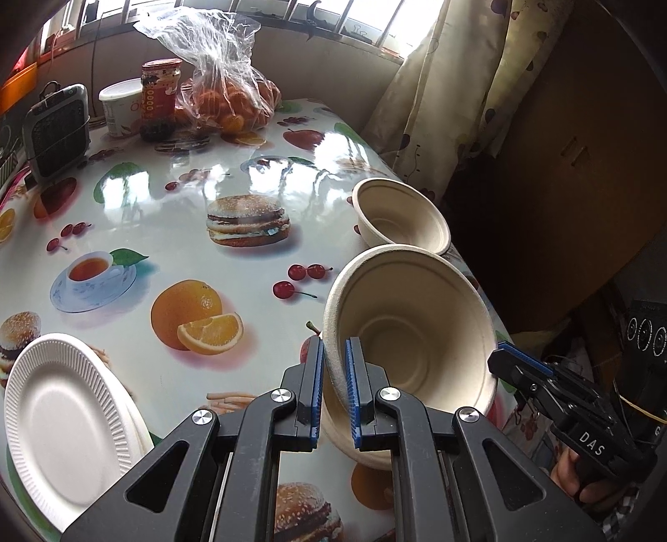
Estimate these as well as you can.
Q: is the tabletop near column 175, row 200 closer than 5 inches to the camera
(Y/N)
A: N
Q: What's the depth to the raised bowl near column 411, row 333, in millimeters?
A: 189 millimeters
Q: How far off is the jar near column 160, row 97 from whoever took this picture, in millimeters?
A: 243 millimeters
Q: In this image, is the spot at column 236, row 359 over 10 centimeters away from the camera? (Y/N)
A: Y
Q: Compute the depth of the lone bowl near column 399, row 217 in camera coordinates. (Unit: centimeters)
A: 33.8 centimeters
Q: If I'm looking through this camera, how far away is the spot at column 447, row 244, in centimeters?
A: 27.9 centimeters
